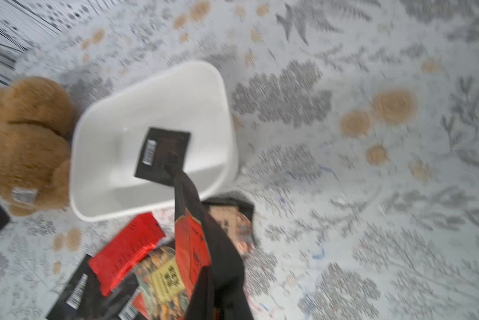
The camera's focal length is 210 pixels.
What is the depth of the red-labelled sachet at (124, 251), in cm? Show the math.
Real size ≈ 4.8 cm
Edges: (112, 239), (136, 263)
Size in pixels = sqrt((136 - 112)^2 + (263 - 239)^2) = 34 px
Distance = focal length * real size / size in pixels = 210 * 4.8 / 34 = 29.6 cm
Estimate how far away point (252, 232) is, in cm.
24.9
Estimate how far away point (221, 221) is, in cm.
25.9
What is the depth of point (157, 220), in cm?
30.1
